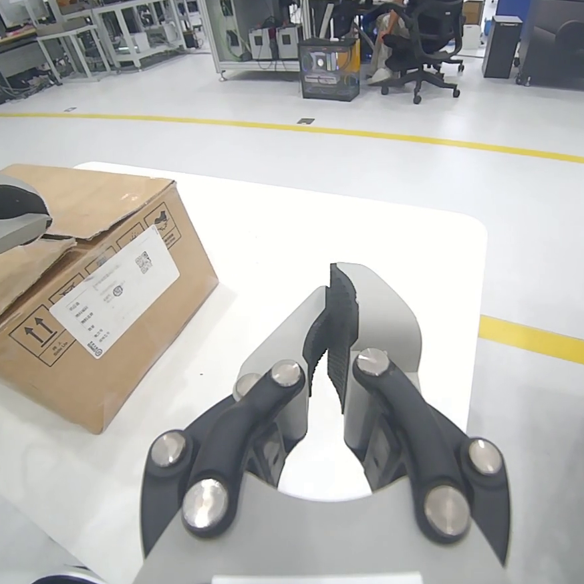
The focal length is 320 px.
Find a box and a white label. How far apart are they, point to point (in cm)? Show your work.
Box: pixel (121, 233), depth ≈ 31.2 cm
White label: pixel (103, 307), depth ≈ 31.1 cm
Difference in the image plane ≈ 7.4 cm
Depth difference = 31.2 - 31.1 = 0.1 cm
Total distance = √(difference in the image plane² + depth difference²) = √(7.4² + 0.1²) = 7.4 cm
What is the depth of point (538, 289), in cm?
119.0
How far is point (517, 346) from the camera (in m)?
1.037
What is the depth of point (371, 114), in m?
2.428
